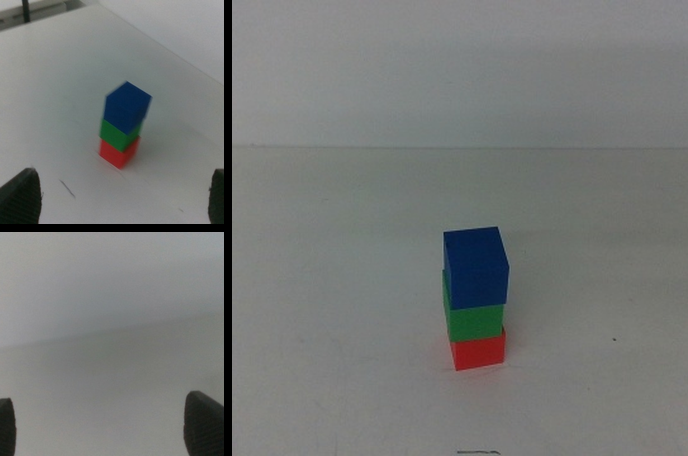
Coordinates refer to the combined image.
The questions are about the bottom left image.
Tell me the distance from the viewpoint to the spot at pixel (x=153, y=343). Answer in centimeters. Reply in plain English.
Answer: In this image, the depth of the spot at pixel (x=153, y=343) is roughly 69.6 cm.
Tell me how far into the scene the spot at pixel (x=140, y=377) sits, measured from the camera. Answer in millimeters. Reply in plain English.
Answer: From the viewpoint of this photo, the spot at pixel (x=140, y=377) is 623 mm away.
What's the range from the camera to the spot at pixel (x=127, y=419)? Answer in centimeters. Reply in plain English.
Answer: Relative to the camera, the spot at pixel (x=127, y=419) sits at a depth of 55.3 cm.
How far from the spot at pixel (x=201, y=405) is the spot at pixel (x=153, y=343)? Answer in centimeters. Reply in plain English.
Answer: The spot at pixel (x=153, y=343) and the spot at pixel (x=201, y=405) are 59.8 cm apart.
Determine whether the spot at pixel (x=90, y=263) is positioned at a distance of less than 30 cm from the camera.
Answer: no
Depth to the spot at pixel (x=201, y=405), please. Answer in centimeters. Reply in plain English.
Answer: From where the picture was taken, the spot at pixel (x=201, y=405) is about 10.3 cm away.
